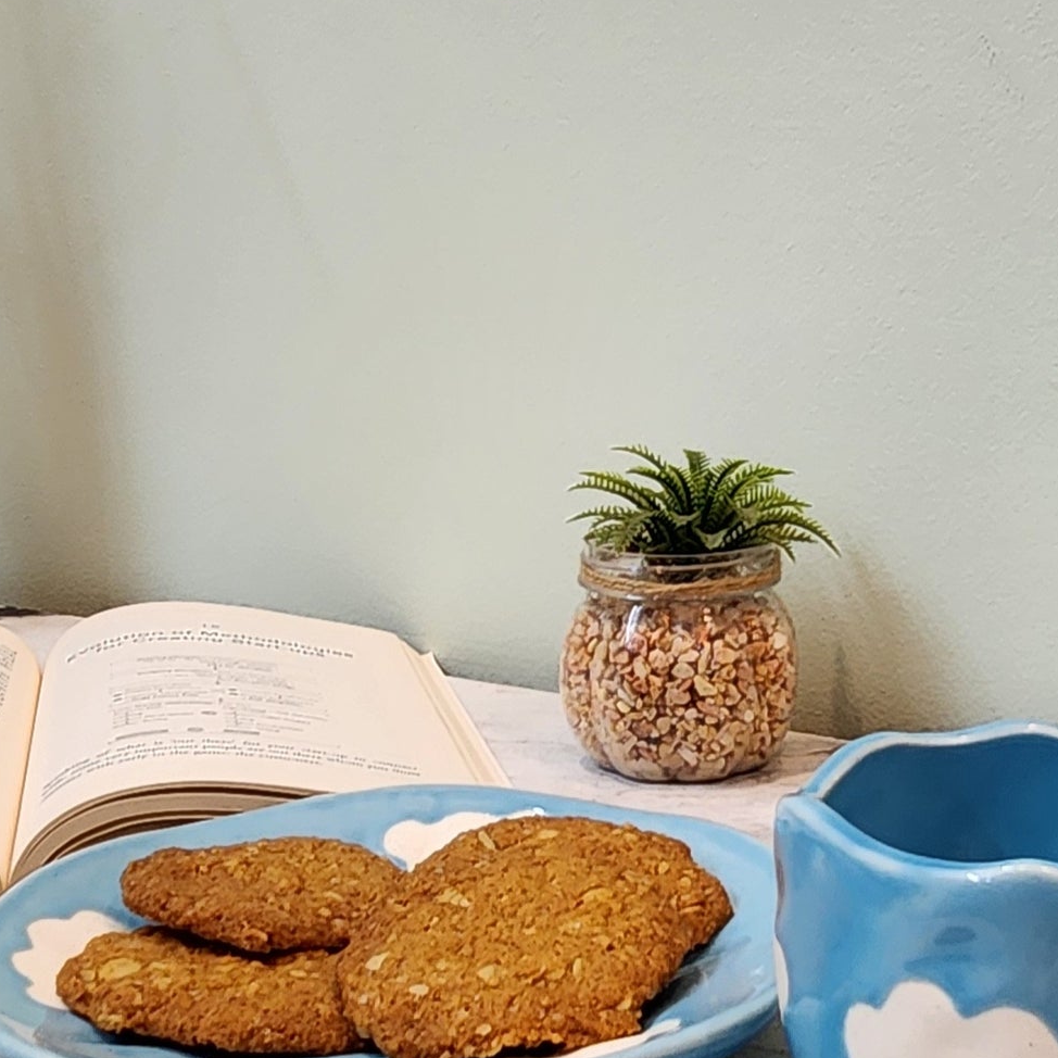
Operator: How far is it from the point at (639, 162) over to the glass jar seen at (679, 663)? Use inches. Return JSON.
Robot: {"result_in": 5.4}
Operator: Tell me if the stack of cookies seen at (399, 942) is nearer to the camera than 10 inches. Return JSON.
Robot: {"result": false}
Operator: Say which is nearer to the lens: the oatmeal cookie seen at (511, 952) or the glass jar seen at (679, 663). Return JSON.
Robot: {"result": "oatmeal cookie"}
Operator: What's the camera's distance to the book page seen at (228, 708)? Use inches. Return JSON.
Robot: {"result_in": 25.5}
Operator: Depth to the point at (1047, 809), please. Use inches. Return JSON.
Robot: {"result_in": 19.1}
Operator: Given the point at (858, 971) and the point at (639, 162), return the one farther from the camera. Return JSON.
Robot: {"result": "point at (639, 162)"}
Operator: In the actual world, the stack of cookies seen at (399, 942) is how far from the oatmeal cookie seen at (511, 952)? Use inches. Return JSON.
Robot: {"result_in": 0.9}
Operator: depth from camera for the point at (48, 473)
Use inches. Return JSON.
Robot: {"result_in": 33.8}
